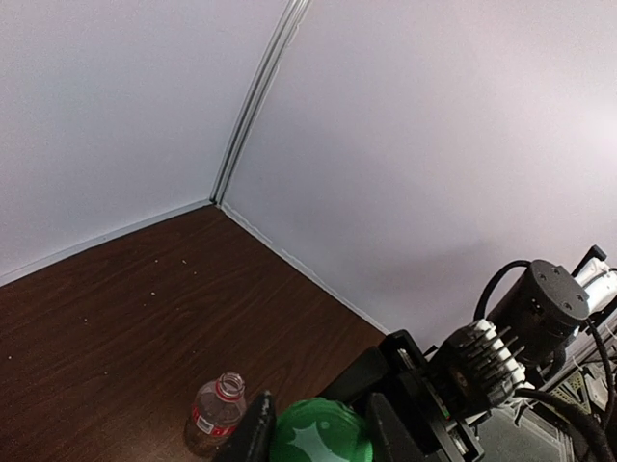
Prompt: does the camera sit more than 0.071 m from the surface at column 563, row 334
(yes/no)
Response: Yes.

